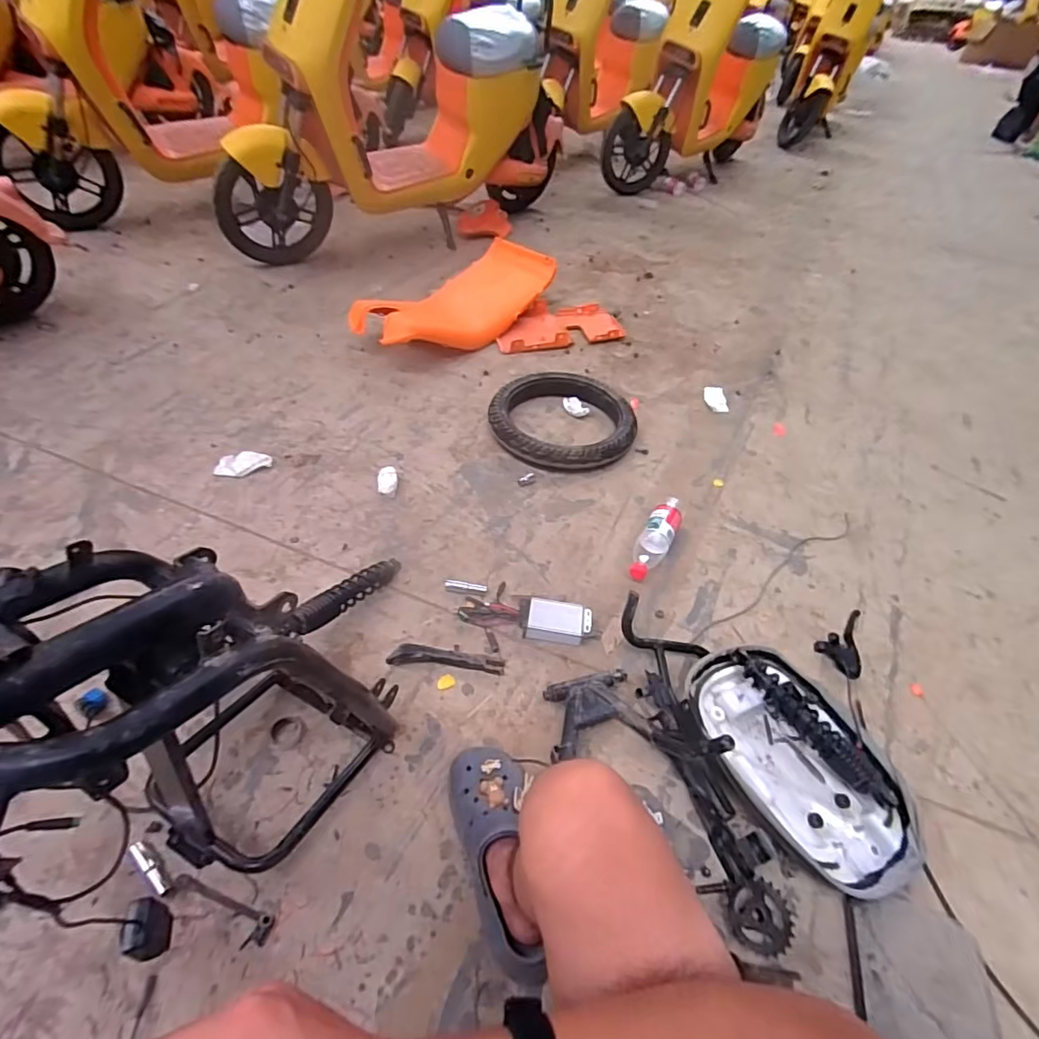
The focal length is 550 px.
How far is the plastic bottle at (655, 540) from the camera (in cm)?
113.4
